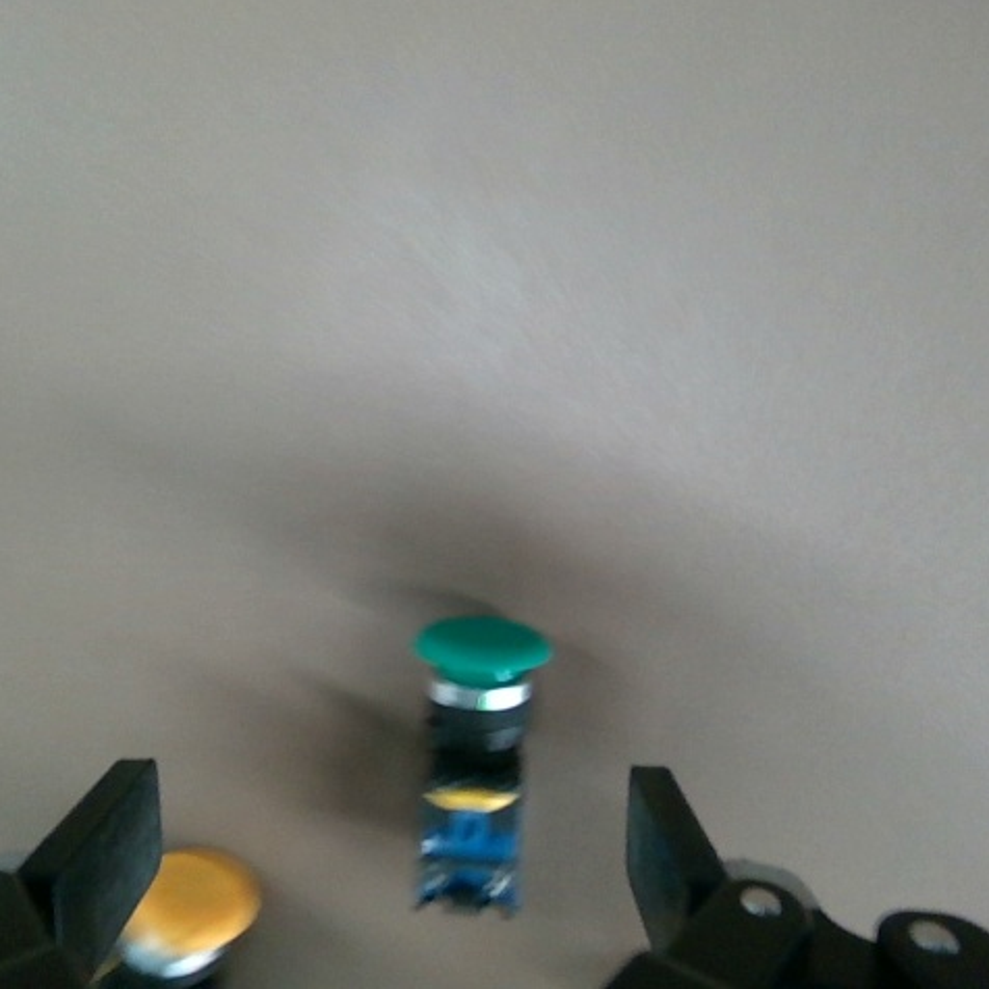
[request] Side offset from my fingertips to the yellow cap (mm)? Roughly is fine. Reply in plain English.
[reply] I'd say 69mm to the left.
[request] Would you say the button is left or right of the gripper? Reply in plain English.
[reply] For the button, it's right.
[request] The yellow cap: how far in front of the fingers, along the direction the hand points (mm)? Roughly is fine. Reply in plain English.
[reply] About 72mm.
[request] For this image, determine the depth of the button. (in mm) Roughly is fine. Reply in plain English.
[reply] About 228mm.
